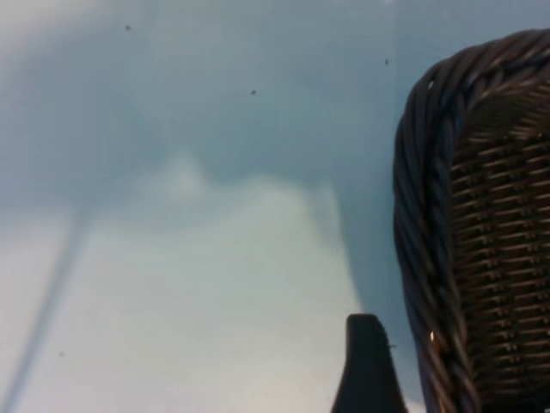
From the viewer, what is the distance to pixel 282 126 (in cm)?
20.7

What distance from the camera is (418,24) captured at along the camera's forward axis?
20.9 cm

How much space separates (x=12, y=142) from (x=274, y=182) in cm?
11.5

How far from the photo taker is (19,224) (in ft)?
0.65

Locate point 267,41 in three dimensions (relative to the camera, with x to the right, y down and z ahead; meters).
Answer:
(-0.006, -0.070, 0.204)

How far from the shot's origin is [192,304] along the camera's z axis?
0.20 m

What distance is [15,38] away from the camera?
194 mm

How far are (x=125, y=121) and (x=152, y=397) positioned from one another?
130 millimetres

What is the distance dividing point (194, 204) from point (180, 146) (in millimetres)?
27

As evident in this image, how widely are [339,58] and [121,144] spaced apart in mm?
107

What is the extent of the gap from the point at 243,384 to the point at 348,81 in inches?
5.96

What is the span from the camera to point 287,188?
206mm

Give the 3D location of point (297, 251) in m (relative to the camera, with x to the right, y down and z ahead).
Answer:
(0.008, 0.026, 0.204)

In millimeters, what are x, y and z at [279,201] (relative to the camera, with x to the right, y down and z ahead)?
(0, 3, 204)

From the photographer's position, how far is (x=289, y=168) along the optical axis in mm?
207

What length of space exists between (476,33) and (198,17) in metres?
0.13

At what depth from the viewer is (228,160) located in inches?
8.04

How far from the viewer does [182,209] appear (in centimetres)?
20.1
